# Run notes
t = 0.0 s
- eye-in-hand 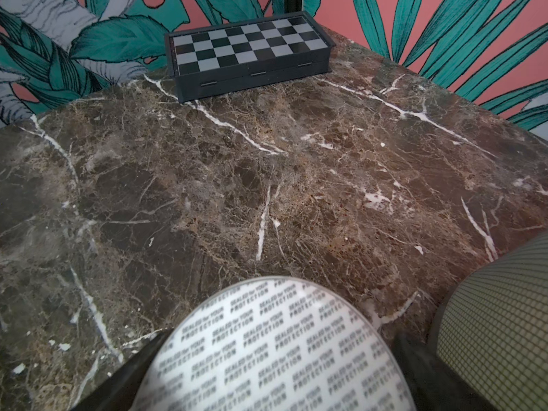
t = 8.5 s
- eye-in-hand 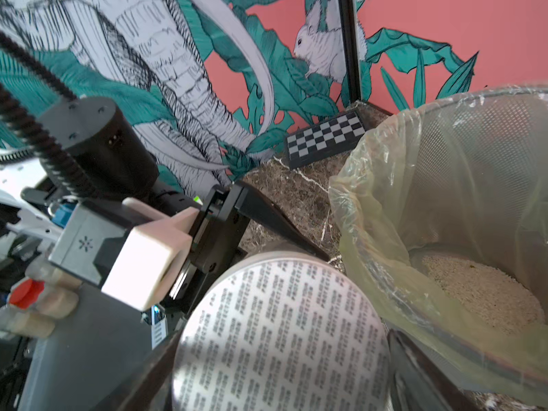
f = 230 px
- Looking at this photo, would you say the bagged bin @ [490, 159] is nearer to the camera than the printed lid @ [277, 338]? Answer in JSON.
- {"value": false}
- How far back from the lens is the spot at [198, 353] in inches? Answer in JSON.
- {"value_in": 2.9}
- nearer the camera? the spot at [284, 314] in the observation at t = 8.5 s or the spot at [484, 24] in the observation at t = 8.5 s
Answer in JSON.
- {"value": "spot at [284, 314] in the observation at t = 8.5 s"}
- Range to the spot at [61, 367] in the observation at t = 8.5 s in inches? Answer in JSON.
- {"value_in": 23.2}
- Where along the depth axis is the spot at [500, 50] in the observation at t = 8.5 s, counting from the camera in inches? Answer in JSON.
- {"value_in": 15.9}
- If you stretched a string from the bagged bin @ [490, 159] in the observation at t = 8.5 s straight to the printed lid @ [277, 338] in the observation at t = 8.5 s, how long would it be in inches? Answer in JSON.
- {"value_in": 13.4}
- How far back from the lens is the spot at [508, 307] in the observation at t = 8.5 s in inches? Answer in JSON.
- {"value_in": 13.0}
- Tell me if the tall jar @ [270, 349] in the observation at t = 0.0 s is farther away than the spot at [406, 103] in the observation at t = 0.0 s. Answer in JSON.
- {"value": false}
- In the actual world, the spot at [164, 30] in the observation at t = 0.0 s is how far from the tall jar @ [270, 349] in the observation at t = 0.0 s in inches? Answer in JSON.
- {"value_in": 20.5}
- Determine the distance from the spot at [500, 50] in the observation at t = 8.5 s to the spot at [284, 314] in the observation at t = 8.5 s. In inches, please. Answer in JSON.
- {"value_in": 23.6}
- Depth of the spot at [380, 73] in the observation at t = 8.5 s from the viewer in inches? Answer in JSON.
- {"value_in": 26.9}
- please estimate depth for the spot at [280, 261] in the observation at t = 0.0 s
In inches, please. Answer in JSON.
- {"value_in": 8.5}
